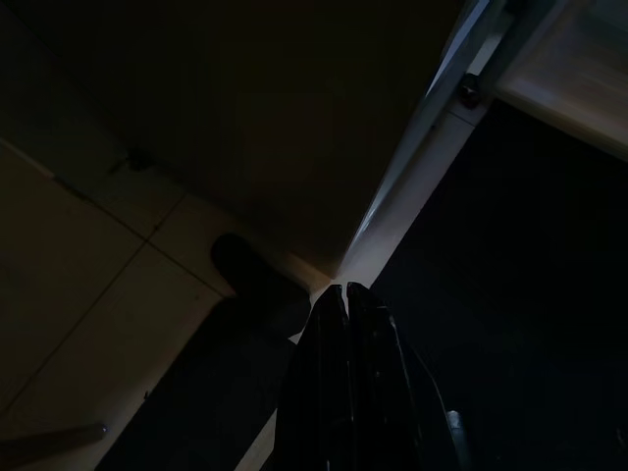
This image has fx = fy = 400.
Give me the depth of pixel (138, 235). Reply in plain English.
71.8 centimetres.

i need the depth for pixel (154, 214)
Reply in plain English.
It's about 73.1 centimetres away.

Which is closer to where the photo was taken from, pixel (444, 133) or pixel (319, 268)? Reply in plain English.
It's pixel (319, 268).

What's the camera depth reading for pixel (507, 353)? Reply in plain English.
68.8 centimetres or so.

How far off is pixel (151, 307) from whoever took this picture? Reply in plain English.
Depth: 68.3 centimetres.

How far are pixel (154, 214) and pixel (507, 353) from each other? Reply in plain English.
Somewhere around 67.2 centimetres.

